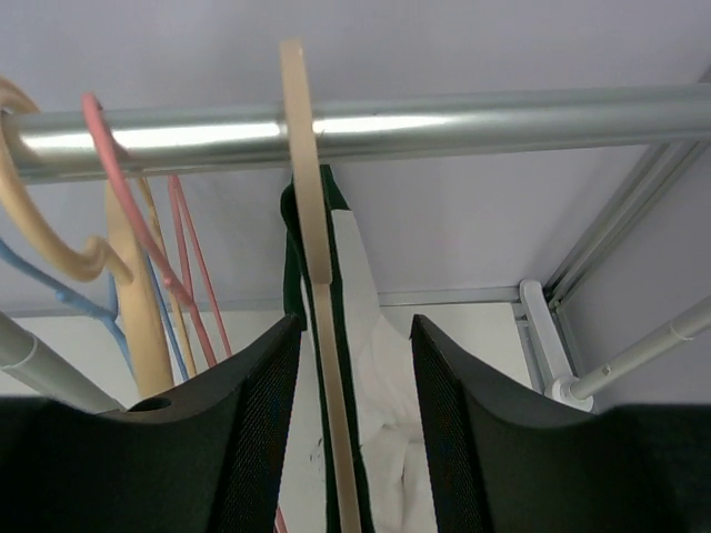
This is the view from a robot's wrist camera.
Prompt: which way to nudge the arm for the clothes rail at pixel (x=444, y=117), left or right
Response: right

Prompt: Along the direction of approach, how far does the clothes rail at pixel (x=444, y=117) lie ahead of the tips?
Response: about 0.036 m

